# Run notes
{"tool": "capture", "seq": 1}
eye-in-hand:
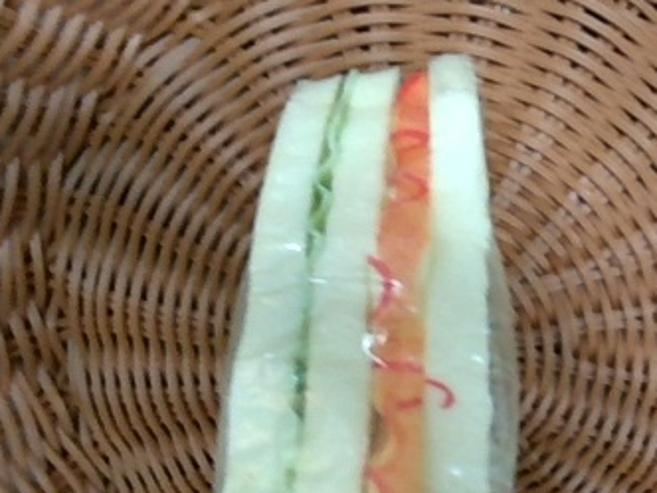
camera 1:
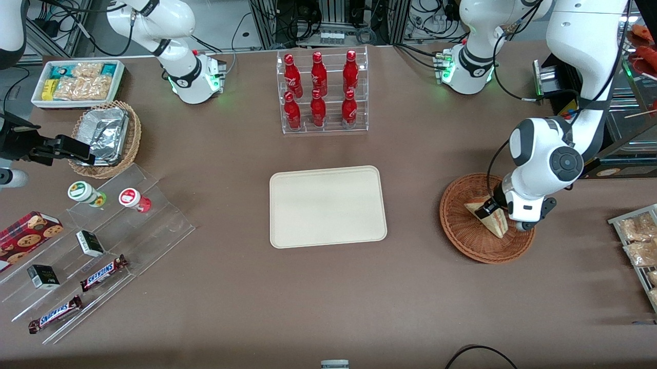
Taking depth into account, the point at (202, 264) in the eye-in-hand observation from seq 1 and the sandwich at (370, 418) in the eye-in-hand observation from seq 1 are 10.1 cm apart.
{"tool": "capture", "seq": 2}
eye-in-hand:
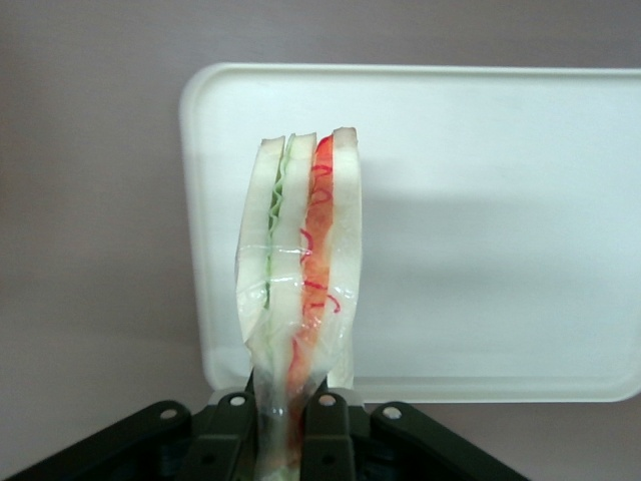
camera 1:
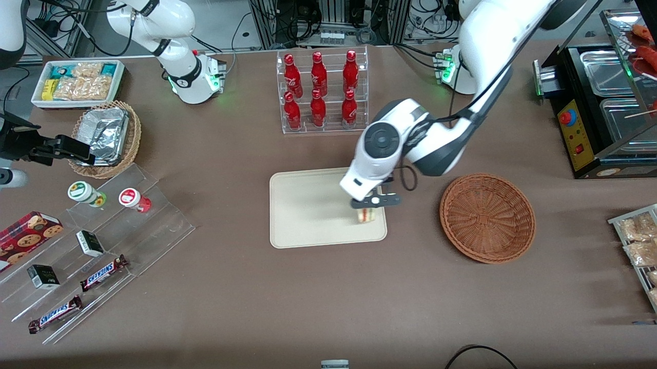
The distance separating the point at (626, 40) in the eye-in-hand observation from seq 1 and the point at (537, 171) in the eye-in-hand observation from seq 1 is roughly 4.1 cm.
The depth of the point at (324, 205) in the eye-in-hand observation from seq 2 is 13.9 cm.
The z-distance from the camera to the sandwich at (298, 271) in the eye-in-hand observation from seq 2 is 12.8 cm.
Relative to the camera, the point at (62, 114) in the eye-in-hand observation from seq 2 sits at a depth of 27.1 cm.
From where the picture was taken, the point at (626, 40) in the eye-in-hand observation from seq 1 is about 19.7 cm away.
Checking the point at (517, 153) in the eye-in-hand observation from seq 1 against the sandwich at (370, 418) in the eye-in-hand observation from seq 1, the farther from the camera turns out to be the point at (517, 153) in the eye-in-hand observation from seq 1.
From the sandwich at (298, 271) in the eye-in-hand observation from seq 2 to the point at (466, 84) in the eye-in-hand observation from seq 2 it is 21.1 cm.
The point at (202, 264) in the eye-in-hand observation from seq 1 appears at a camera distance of 22.5 cm.
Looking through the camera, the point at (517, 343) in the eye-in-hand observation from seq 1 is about 21.0 cm away.
